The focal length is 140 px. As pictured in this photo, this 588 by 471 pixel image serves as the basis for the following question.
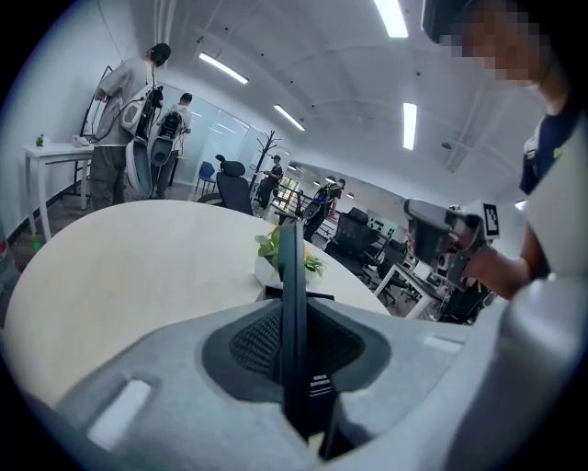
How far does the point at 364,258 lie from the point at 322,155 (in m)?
4.129

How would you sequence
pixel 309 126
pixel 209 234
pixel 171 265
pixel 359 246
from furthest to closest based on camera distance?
pixel 309 126, pixel 359 246, pixel 209 234, pixel 171 265

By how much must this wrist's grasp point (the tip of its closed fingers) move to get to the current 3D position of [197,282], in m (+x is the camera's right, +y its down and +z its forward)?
(-0.200, 0.047, 0.127)

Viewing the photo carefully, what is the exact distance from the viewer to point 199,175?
9.690ft

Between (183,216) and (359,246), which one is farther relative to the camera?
(359,246)

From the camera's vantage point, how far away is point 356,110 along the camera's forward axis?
284.1 cm

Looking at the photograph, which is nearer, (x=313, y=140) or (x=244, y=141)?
(x=244, y=141)

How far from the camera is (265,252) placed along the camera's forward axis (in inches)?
10.91

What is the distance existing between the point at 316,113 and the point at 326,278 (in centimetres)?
528.3

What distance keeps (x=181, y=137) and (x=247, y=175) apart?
2.390m

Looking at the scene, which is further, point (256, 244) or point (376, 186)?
point (376, 186)

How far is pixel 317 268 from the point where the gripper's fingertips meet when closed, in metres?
0.290

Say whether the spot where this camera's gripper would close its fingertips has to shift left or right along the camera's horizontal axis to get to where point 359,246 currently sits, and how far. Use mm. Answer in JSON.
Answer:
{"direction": "right", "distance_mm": 983}

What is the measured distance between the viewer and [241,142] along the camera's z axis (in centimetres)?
377.8

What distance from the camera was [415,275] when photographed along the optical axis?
1.389 m

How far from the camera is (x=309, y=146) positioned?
4897mm

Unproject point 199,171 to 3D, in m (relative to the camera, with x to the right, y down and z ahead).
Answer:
(-2.363, -1.539, 2.933)

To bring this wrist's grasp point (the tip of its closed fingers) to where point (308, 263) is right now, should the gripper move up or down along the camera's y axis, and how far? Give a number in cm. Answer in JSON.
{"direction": "down", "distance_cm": 3.3}

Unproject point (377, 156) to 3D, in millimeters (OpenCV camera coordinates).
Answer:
(2498, -2284, 3504)

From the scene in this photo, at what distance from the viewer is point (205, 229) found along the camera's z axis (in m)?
0.420

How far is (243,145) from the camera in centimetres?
390.6

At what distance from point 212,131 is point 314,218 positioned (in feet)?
12.207

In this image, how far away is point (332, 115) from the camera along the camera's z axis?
3547 millimetres

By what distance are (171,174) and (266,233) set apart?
3.795m

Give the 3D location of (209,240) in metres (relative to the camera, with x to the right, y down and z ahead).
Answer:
(-0.254, 0.023, 0.378)

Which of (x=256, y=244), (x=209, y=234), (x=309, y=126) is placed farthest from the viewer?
(x=309, y=126)

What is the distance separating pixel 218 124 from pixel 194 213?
4284 mm
